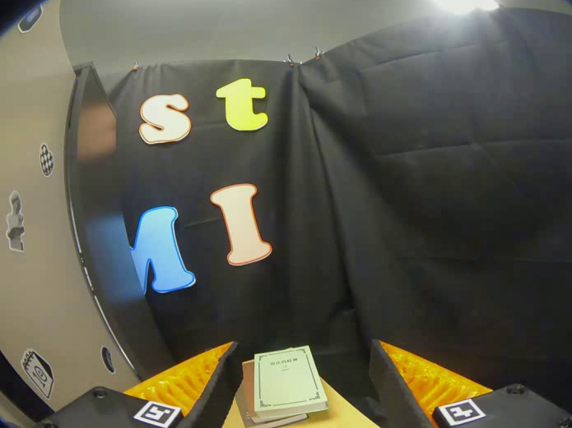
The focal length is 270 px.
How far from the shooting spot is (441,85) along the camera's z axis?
2.019 ft

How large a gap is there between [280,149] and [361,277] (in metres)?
0.627

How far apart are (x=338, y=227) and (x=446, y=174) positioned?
42.3 cm

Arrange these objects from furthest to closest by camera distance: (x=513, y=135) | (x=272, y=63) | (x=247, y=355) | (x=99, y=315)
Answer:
(x=272, y=63)
(x=247, y=355)
(x=513, y=135)
(x=99, y=315)

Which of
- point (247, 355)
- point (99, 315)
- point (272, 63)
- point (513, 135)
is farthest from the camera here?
point (272, 63)

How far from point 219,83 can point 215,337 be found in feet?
3.667

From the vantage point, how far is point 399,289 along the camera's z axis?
754mm

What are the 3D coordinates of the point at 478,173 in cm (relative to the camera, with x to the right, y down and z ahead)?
(51.3, -13.8, 56.6)

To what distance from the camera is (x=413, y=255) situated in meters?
0.725

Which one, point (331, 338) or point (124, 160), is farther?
point (331, 338)

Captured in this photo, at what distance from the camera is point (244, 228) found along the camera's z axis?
2.960 ft

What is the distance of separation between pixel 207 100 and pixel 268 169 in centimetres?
41.1

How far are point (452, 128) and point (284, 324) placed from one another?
3.138 feet

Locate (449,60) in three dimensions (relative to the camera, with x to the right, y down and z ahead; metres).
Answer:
(0.499, -0.578, 0.579)

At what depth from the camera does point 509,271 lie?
0.492 m

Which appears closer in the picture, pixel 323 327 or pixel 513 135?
pixel 513 135

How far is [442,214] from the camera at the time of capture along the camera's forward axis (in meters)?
0.652

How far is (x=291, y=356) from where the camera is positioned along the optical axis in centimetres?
59.5

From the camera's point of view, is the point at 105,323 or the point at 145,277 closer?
the point at 105,323

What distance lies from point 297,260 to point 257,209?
0.257 meters

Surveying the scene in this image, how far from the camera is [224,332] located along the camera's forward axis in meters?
0.805

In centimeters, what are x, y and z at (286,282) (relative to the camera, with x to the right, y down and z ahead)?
(0.1, 29.0, 95.7)

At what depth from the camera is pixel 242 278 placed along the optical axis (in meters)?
0.872
